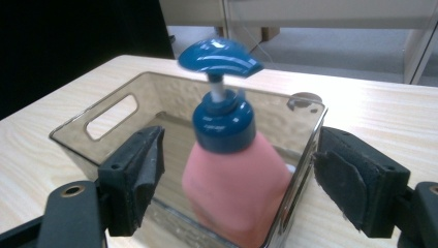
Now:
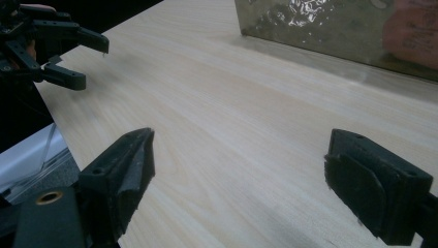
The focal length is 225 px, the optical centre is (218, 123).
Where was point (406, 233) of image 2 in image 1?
on the gripper
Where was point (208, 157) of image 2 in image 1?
out of view
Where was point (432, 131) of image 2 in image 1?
out of view
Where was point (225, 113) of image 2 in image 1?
out of view
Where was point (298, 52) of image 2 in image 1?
hidden
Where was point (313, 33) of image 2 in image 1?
hidden
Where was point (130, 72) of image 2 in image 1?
out of view
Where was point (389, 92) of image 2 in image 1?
out of view
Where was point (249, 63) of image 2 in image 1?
hidden
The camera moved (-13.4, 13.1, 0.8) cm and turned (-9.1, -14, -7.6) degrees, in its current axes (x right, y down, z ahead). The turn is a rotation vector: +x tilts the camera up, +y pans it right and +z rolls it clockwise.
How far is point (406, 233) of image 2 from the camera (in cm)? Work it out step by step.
Same point in image 1: it moves with the camera, so can't triangulate
Depth by eye ≈ 6.6 cm
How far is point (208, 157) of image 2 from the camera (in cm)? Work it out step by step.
Same point in image 1: out of view, so can't triangulate
Depth by eye ≈ 19.4 cm
